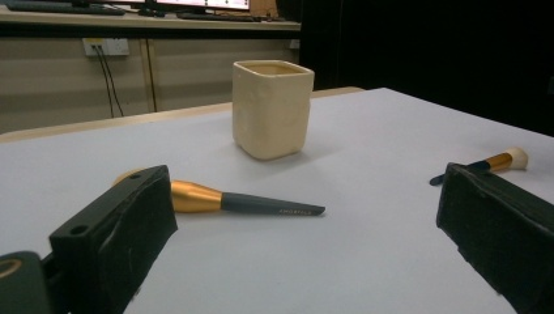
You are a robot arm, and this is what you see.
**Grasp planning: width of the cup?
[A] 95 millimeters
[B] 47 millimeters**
A

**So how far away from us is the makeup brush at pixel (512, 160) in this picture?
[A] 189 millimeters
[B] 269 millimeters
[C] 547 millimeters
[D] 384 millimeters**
D

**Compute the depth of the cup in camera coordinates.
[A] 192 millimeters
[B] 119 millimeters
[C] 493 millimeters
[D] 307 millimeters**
D

